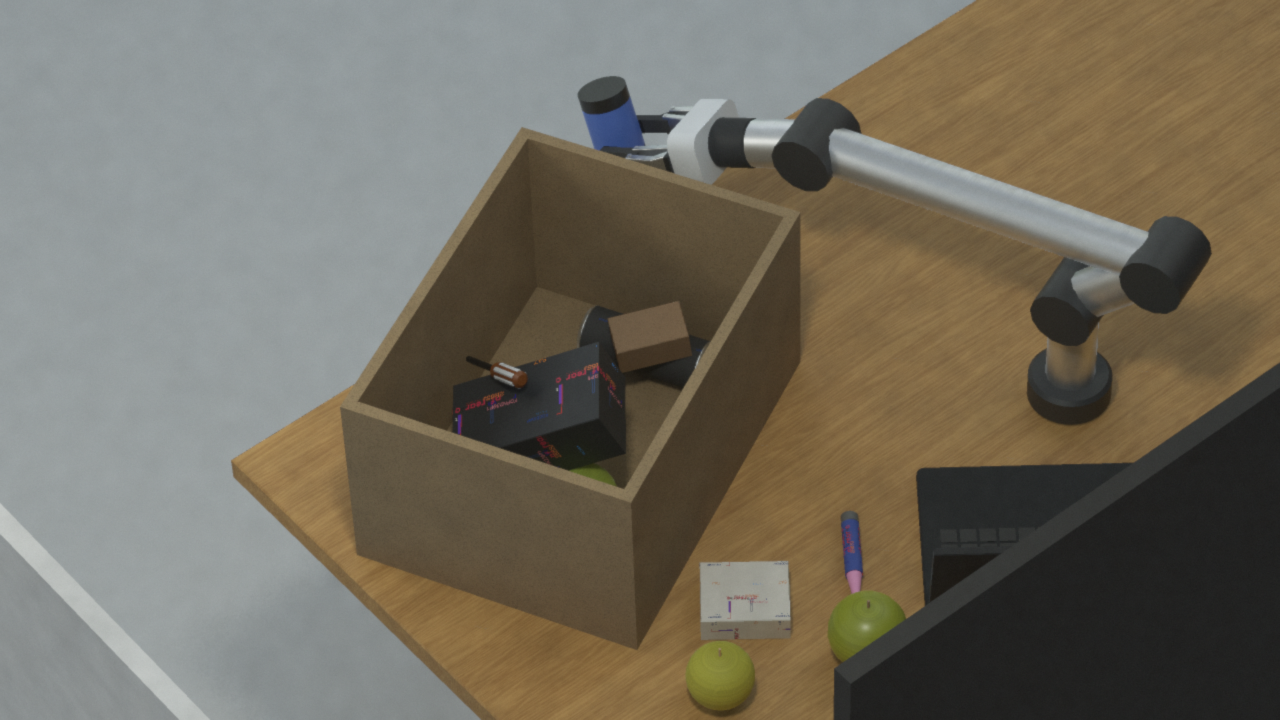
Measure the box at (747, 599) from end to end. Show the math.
Actual size: about 8.5 cm
Opposite edges: (700, 601), (789, 599)
Size in pixels = sqrt((789 - 700)^2 + (601 - 599)^2) = 89 px
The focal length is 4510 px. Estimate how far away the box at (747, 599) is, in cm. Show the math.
Distance from the camera = focal length * actual size / size in pixels = 4510 * 8.5 / 89 = 430.7 cm
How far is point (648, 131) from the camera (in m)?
4.62
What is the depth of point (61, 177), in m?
5.68
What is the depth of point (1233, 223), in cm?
466.7
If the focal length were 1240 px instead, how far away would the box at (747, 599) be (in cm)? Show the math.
Distance from the camera = focal length * actual size / size in pixels = 1240 * 8.5 / 89 = 118.4 cm
